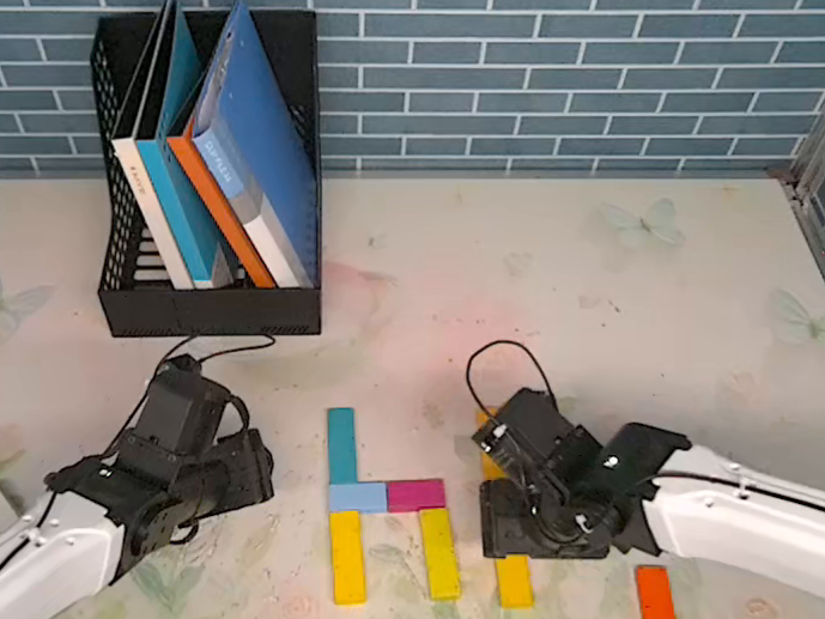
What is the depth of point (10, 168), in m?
1.263
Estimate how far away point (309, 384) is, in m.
1.027
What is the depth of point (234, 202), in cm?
91.0
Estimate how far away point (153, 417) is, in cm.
68.6
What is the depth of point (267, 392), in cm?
102.2
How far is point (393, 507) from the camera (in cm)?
91.3
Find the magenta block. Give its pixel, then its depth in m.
(400, 496), 0.919 m
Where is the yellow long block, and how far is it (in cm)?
(347, 542), 89.8 cm
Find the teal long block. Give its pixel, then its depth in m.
(343, 438), 0.981 m
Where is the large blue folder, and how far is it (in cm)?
(260, 161), 106.1 cm
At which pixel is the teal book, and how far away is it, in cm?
(207, 267), 99.7 cm
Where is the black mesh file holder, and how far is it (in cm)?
(139, 287), 111.9 cm
